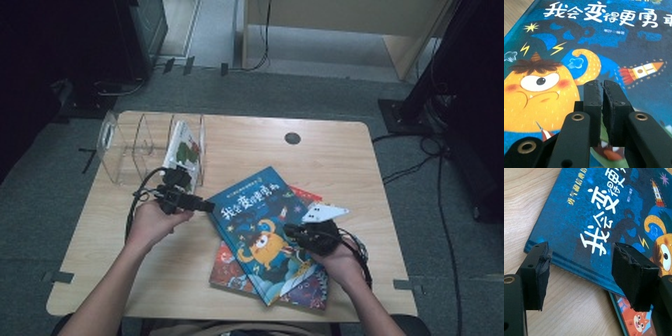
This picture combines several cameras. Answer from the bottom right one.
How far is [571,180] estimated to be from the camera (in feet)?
0.527

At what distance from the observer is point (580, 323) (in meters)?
0.166

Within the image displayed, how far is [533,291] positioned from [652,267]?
5.9 cm

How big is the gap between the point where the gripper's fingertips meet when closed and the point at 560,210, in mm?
59

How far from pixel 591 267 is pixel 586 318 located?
6.2cm

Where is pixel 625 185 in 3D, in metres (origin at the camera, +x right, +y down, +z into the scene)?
(0.047, -0.086, 0.204)

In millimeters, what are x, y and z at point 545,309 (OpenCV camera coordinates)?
(-43, 58, 149)

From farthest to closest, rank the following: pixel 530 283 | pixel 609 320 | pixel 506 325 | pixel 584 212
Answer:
pixel 609 320 → pixel 584 212 → pixel 530 283 → pixel 506 325

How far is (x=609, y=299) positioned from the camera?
0.192 m

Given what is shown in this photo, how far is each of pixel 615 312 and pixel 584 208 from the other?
0.129 metres

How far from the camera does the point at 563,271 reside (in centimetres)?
16.7

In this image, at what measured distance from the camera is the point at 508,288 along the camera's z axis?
6.2 cm

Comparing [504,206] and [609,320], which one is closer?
[504,206]

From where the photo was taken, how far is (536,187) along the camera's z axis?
169 millimetres

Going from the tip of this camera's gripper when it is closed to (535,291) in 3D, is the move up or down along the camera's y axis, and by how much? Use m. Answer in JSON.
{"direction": "down", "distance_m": 0.018}

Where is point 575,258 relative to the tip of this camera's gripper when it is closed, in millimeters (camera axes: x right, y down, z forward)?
(-6, 4, 33)

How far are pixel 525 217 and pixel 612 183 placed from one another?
114 mm

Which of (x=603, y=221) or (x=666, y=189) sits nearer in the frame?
(x=603, y=221)

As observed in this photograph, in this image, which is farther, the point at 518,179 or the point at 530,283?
the point at 518,179

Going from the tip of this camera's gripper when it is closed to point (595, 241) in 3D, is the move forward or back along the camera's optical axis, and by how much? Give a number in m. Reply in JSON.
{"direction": "forward", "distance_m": 0.049}

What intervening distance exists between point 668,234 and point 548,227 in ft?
0.577

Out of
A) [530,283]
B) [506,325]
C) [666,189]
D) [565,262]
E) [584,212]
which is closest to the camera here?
[506,325]

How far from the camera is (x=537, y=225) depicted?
5.20 inches

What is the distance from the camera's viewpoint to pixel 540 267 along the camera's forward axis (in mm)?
80

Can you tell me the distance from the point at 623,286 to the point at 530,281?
5.5 centimetres

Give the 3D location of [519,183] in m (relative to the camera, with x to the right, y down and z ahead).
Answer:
(-0.076, -0.077, 0.159)

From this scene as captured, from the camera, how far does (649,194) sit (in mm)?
226
